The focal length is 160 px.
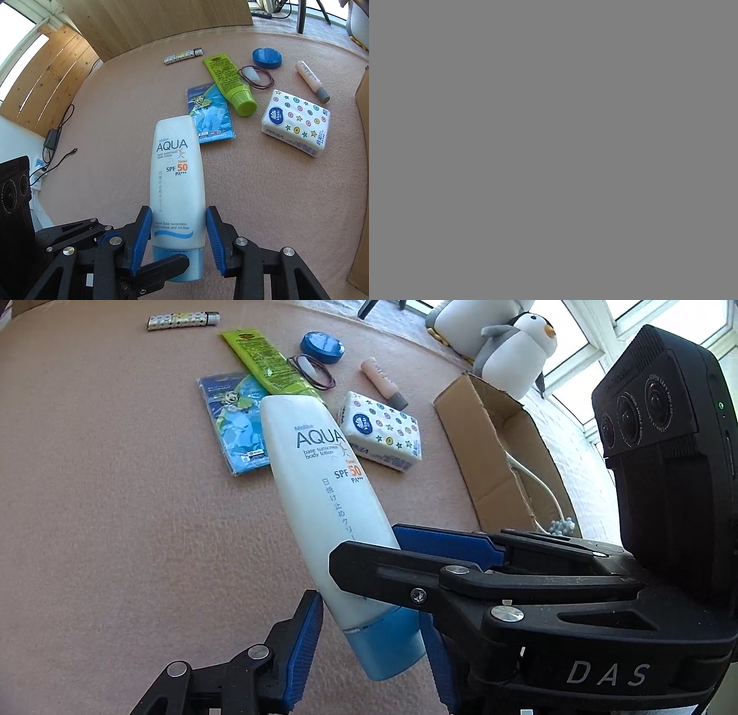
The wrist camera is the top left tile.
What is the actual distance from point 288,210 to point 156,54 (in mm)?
415

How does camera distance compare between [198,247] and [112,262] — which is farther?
[198,247]

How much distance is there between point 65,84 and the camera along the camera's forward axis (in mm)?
476

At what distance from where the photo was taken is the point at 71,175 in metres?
0.31

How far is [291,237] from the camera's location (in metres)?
0.12

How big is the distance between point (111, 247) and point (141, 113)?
245mm

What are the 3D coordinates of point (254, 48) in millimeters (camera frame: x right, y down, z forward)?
(130, -193, 239)

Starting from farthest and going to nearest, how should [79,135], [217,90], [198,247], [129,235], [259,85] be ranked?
1. [79,135]
2. [217,90]
3. [259,85]
4. [198,247]
5. [129,235]

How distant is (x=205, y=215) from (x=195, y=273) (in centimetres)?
4.4

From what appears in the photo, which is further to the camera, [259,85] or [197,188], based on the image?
[259,85]

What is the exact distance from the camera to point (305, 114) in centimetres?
13.4

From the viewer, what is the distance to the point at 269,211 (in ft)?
0.46

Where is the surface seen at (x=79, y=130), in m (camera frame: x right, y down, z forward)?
(-0.278, -0.059, 0.368)

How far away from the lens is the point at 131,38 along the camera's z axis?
0.41 m

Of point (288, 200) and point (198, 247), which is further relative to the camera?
point (288, 200)

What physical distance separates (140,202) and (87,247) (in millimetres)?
109

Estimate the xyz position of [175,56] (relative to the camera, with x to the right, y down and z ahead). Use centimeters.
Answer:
(-1.6, -19.6, 29.6)

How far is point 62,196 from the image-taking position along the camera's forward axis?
300mm

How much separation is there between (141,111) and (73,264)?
0.857 ft

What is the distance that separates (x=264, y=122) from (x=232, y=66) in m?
0.12

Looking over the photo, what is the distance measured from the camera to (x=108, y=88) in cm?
38.7

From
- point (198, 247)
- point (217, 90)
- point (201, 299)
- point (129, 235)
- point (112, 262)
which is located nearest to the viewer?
point (112, 262)

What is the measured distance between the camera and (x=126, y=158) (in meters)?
0.25
